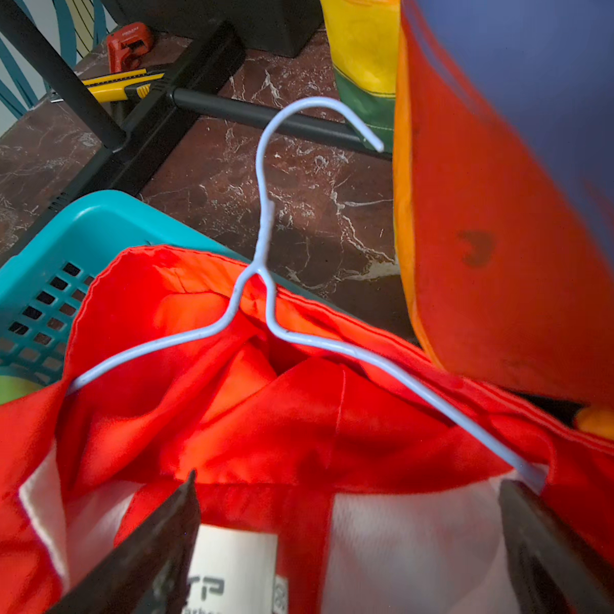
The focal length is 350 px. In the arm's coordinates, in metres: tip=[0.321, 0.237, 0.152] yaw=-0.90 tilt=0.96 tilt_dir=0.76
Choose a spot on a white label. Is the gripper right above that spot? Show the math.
White label: pixel (231, 570)
Where the gripper would land: (359, 498)
Error right in the image: about -0.041 m
Error up in the image: about -0.020 m
Image right, in the arm's axes = (cos(yaw), sin(yaw)) = (cos(-0.90), sin(-0.90)) = (0.622, -0.783)
Image up, in the arm's axes = (-sin(yaw), cos(yaw)) = (0.783, 0.622)
Move = error right * image right + error up * image up = -0.041 * (0.622, -0.783) + (-0.020) * (0.783, 0.622) = (-0.041, 0.020) m
Target = tip + move = (0.321, 0.237) + (-0.041, 0.020) = (0.280, 0.257) m
Length of the move = sqrt((-0.041)^2 + 0.020^2) = 0.046 m
Lined up (within 0.02 m)? 0.046 >= 0.02, so no
